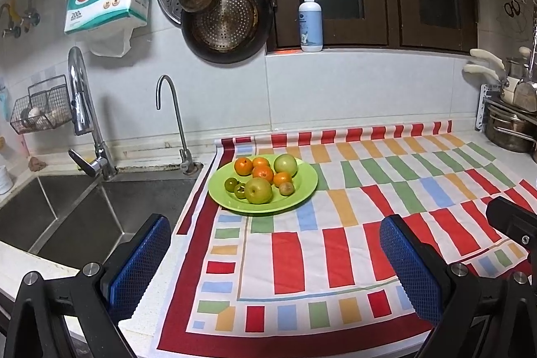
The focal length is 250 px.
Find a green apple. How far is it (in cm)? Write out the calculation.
Position in the image: (258, 190)
Opposite edges: (245, 190), (272, 190)
Span in pixels = 272 − 245 = 27 px
Actual span ≈ 4.7 cm
Depth = focal length × actual span ÷ span in pixels = 250 × 4.7 ÷ 27 = 43.5 cm
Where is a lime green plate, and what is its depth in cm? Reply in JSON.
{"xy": [304, 180], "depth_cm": 50.3}
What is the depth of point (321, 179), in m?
0.523
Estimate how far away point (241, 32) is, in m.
0.553
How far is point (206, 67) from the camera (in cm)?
62.6
